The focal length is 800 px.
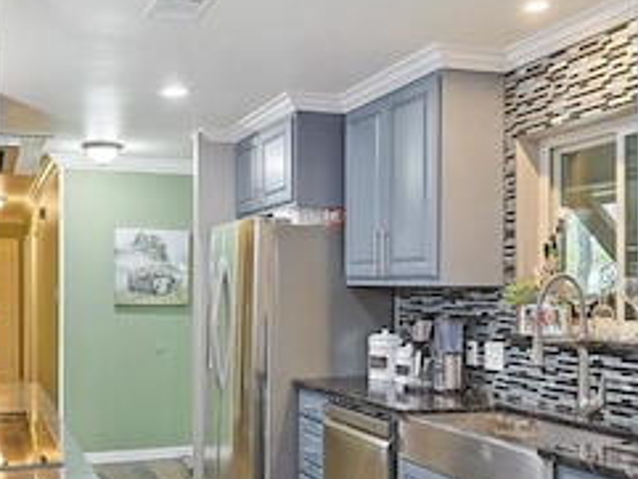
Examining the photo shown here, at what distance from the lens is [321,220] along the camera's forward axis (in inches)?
171

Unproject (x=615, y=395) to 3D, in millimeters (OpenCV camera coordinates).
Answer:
(1043, 570, 3002)

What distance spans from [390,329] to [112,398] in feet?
8.50

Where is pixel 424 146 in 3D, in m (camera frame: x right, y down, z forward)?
(0.44, -0.40, 3.65)

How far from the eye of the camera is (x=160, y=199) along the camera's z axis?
6191 millimetres

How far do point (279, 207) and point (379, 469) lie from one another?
1705 millimetres

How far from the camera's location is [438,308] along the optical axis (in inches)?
162

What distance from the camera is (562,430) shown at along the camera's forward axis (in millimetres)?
2963

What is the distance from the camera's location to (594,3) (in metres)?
3.02

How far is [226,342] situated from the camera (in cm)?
448

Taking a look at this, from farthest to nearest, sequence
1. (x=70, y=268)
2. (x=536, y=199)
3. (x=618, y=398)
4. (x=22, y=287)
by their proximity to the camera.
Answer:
1. (x=22, y=287)
2. (x=70, y=268)
3. (x=536, y=199)
4. (x=618, y=398)

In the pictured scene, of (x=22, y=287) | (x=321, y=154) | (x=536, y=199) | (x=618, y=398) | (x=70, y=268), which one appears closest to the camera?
(x=618, y=398)

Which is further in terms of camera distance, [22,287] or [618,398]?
[22,287]

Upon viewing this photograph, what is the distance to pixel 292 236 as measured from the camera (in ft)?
13.7

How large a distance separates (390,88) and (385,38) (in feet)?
1.85

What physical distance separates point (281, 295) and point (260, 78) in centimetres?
109

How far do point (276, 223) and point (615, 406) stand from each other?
6.08ft

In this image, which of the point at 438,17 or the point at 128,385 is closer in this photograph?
the point at 438,17

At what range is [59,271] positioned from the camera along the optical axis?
5.89 m

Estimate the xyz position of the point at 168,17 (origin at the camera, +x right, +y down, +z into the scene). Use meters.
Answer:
(-0.57, -0.82, 3.00)

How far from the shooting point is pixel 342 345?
14.0ft

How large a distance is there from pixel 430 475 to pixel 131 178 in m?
3.91
